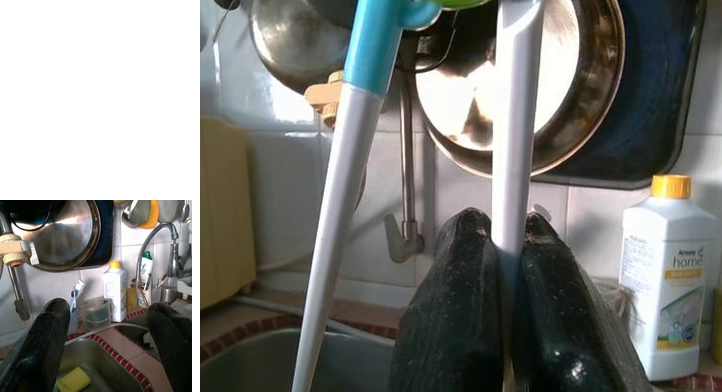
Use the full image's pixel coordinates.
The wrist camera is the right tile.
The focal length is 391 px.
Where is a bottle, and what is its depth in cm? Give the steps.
Pixel: (663, 279)
Endpoints: (659, 381), (673, 174)
Size in pixels = sqrt((673 - 659)^2 + (381 - 174)^2) = 207 px
Actual size ≈ 22.6 cm
Depth = focal length * actual size / size in pixels = 391 * 22.6 / 207 = 42.7 cm
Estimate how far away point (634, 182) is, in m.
0.47
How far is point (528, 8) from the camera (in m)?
0.07
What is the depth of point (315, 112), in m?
0.60
